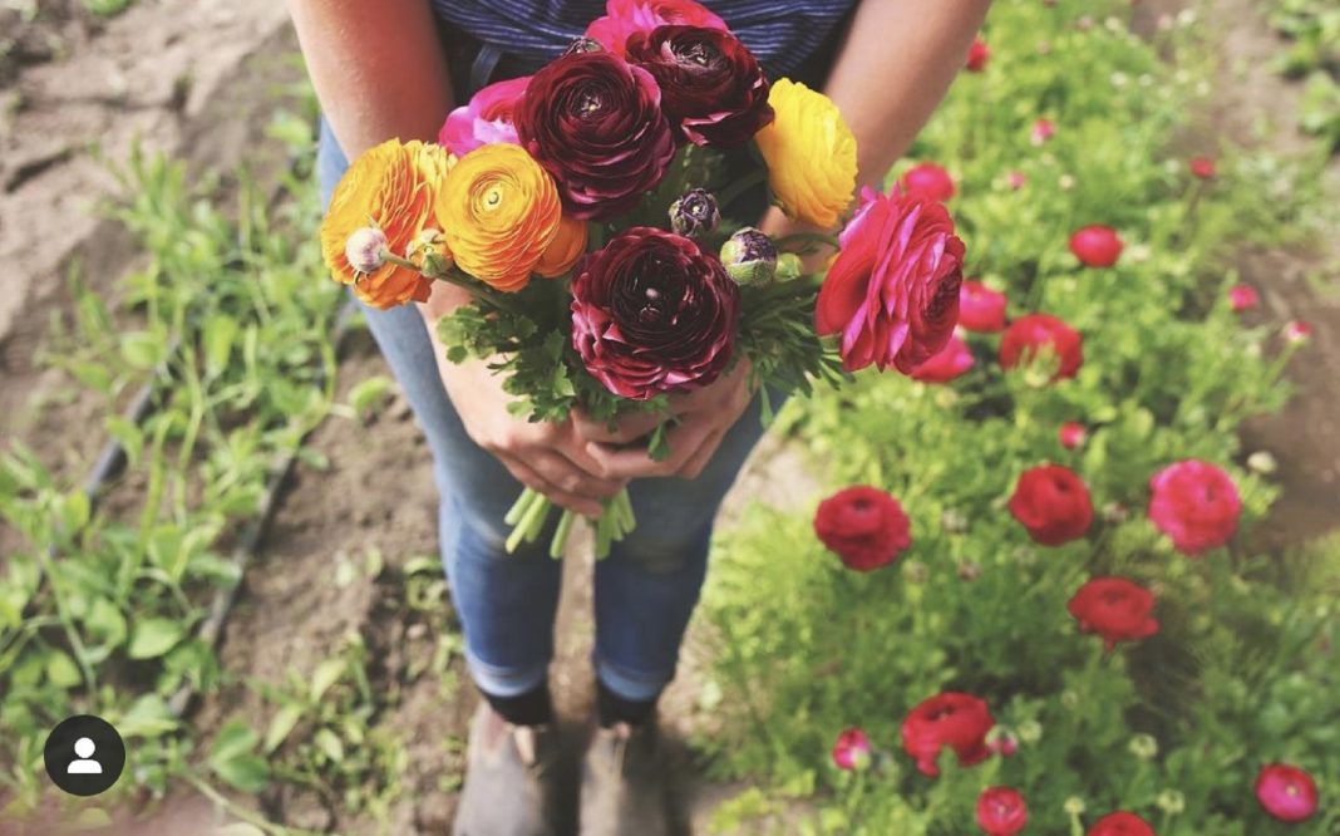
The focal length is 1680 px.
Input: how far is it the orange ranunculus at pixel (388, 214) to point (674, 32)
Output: 17.0cm
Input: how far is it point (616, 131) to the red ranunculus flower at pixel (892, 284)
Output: 15.6cm
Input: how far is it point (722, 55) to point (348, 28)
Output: 23.0cm
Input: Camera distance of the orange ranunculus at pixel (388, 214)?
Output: 84.0cm
